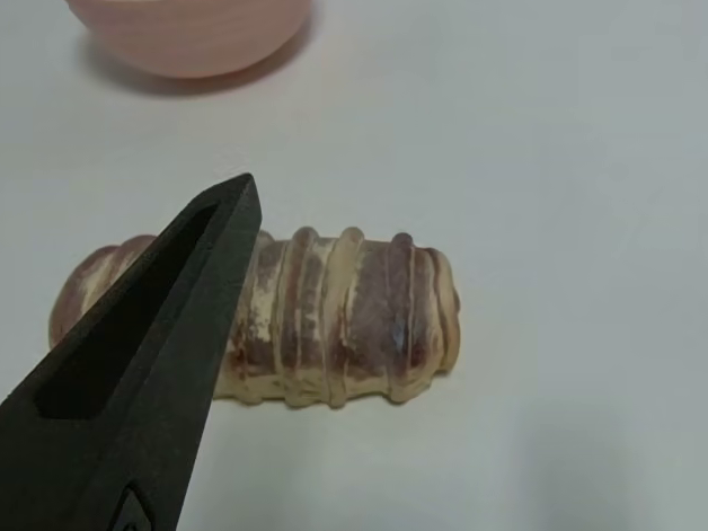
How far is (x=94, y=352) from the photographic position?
0.092 m

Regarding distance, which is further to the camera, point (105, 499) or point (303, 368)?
point (303, 368)

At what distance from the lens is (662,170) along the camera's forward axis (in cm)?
34.5

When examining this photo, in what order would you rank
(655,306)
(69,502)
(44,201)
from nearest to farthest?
(69,502), (655,306), (44,201)

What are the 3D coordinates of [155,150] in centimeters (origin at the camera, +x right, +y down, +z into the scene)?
(-10.5, -6.3, 41.3)

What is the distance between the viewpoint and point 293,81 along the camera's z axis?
445mm

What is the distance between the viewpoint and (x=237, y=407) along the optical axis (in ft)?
0.945

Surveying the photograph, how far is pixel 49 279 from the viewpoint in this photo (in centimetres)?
35.3

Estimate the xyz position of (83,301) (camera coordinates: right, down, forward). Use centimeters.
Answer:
(-9.7, 1.3, 28.6)

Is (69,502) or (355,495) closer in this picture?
(69,502)

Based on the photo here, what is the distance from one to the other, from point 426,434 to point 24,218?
237 mm

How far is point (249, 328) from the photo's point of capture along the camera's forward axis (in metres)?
0.265

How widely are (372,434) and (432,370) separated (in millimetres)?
32

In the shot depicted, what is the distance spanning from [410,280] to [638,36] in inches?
10.71

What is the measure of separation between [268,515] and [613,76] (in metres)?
0.305

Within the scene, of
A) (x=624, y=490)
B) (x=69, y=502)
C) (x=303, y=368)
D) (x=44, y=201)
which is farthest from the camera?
(x=44, y=201)

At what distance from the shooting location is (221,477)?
269mm

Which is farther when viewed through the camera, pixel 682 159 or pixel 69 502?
pixel 682 159

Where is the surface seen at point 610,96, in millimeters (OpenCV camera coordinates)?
(145, -96, 393)

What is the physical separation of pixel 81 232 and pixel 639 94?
300 mm

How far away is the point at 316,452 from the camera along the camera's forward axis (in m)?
0.269

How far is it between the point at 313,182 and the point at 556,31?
198 millimetres

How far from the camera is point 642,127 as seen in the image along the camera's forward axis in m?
0.370
